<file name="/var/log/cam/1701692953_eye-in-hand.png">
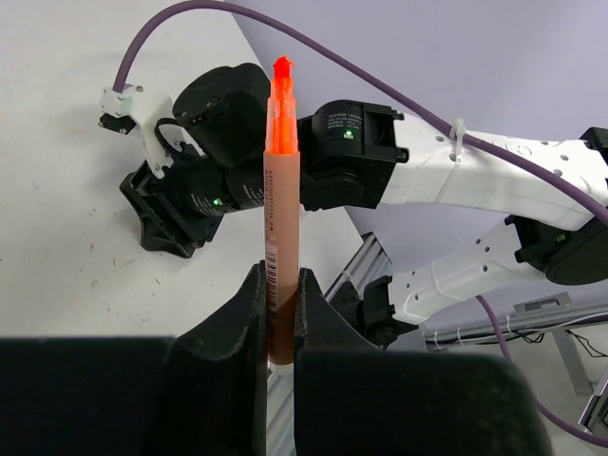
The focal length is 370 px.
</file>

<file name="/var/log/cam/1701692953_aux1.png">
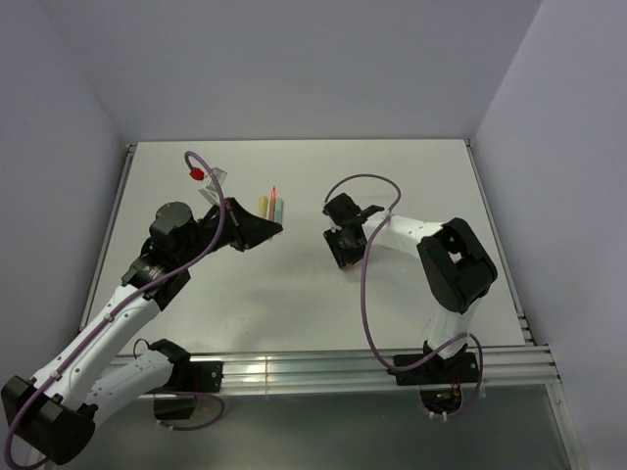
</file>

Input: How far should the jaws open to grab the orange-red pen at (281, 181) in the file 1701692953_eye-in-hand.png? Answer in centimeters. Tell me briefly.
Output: Somewhere near 1.0 cm.
